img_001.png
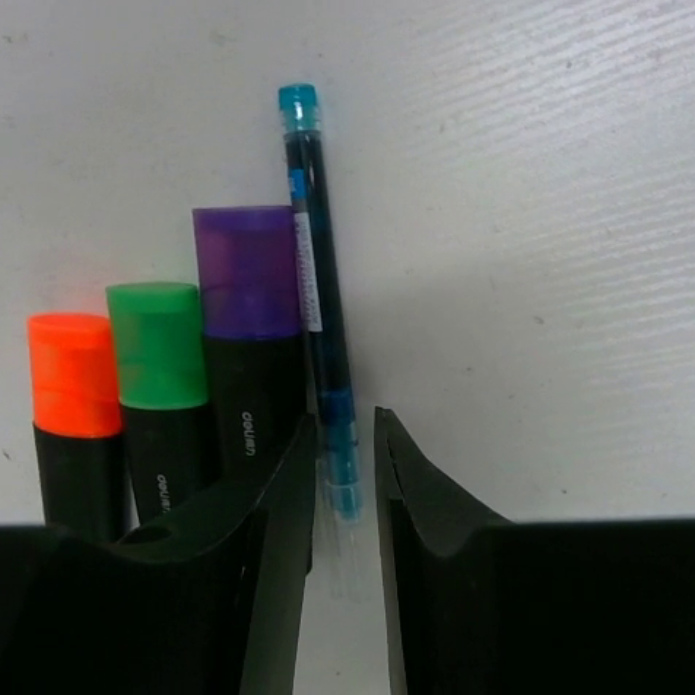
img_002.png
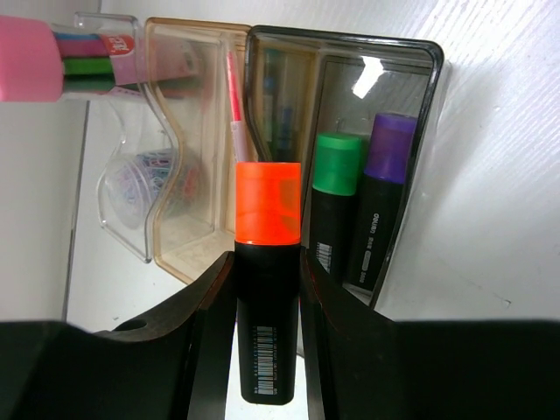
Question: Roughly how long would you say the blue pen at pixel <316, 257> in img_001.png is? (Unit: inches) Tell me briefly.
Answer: Around 4.6 in, longest side.

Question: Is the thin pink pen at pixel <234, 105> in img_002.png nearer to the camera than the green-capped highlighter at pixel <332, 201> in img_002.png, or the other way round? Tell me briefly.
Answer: Going with the green-capped highlighter.

